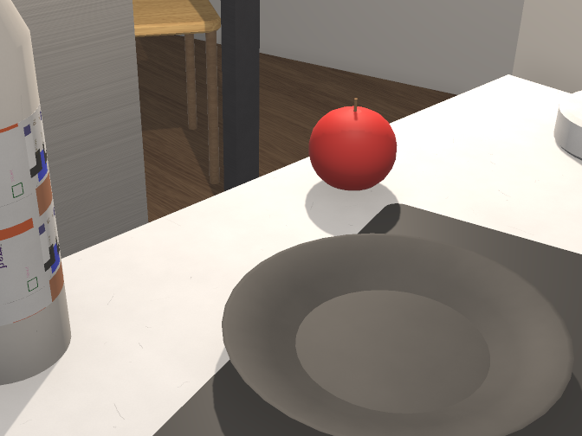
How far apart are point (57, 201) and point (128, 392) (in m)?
1.348

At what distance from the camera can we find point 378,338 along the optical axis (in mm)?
495

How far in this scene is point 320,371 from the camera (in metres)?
0.468

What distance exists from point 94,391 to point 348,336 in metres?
0.151

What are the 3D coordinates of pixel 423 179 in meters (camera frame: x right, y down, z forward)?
(0.110, -0.032, 0.687)

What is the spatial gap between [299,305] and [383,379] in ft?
0.260

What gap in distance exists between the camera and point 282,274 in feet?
1.740

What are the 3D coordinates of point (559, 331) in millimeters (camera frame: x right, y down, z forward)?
(155, 66, 478)

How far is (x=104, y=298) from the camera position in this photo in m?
0.530

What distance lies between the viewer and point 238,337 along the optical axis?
1.539 ft

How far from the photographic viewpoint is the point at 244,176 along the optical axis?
205.2 centimetres

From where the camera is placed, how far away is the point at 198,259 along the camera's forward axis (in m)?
0.573

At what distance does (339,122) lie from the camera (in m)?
0.634

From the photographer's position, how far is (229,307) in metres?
0.489

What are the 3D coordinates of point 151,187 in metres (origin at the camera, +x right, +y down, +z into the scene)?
(-0.384, -0.084, 2.266)
